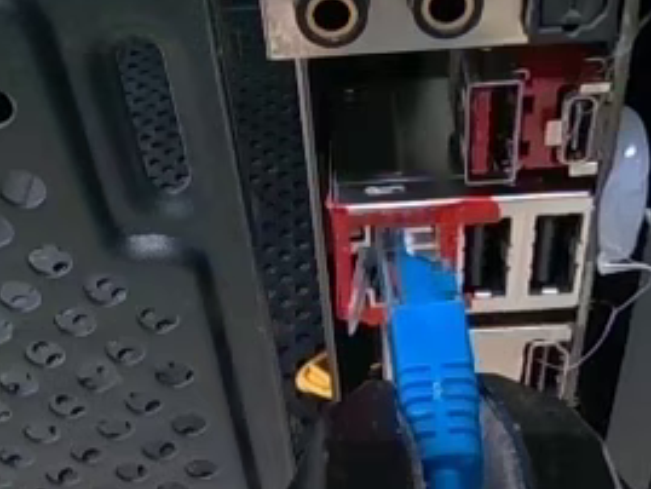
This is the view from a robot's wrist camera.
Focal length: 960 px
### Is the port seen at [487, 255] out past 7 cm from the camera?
Yes

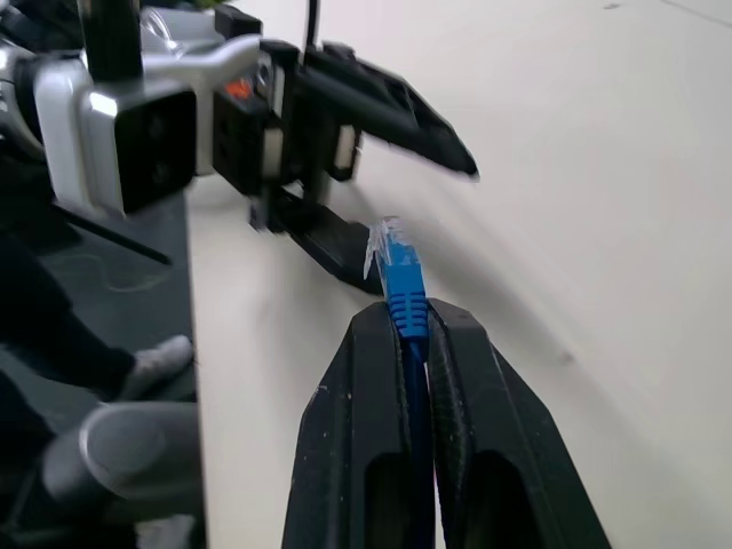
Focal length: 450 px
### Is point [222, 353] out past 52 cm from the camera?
No

